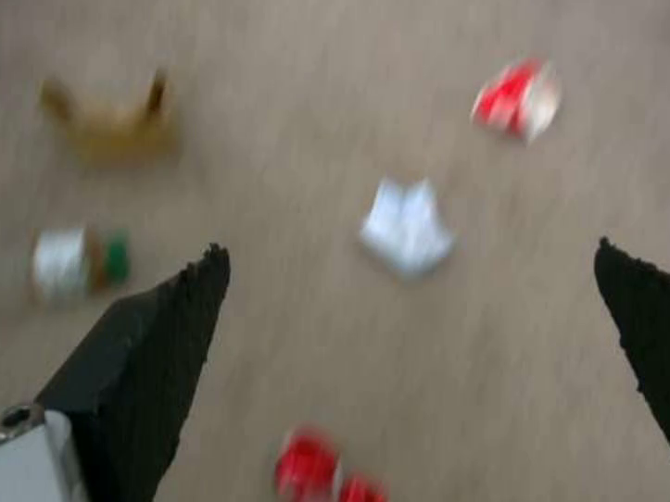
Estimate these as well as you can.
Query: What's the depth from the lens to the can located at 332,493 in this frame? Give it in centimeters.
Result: around 42.4 cm
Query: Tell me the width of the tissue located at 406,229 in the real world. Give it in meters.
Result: around 0.115 m
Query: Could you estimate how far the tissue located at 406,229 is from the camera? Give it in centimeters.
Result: around 62.3 cm
